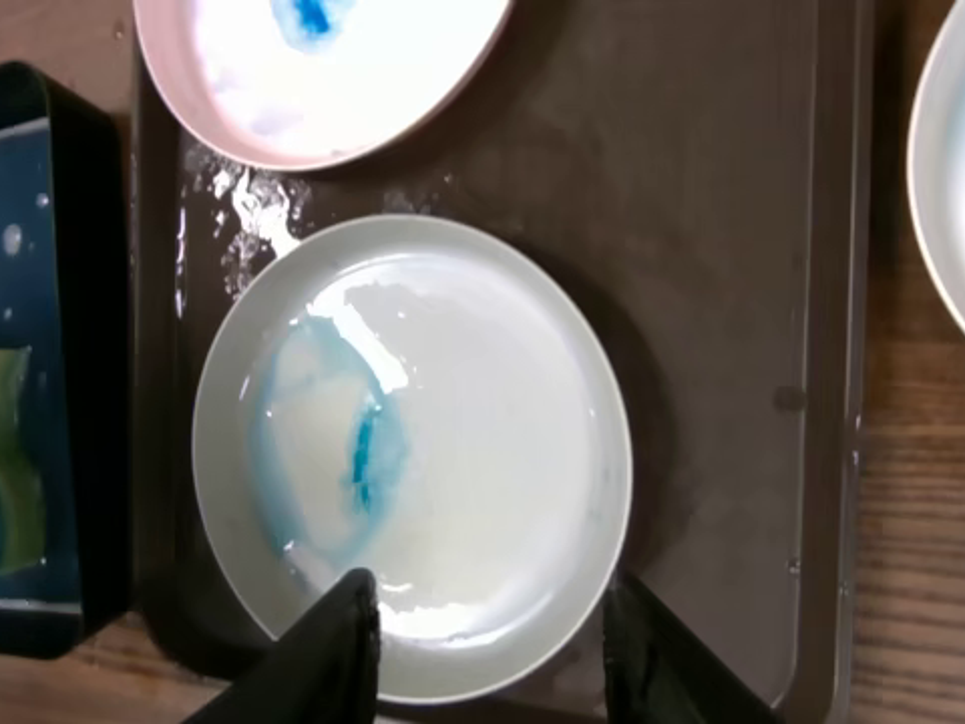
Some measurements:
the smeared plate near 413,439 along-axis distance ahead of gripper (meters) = 0.16
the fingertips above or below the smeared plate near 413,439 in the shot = below
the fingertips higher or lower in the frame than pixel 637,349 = lower
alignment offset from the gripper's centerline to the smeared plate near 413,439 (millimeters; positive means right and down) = [-32, 68]
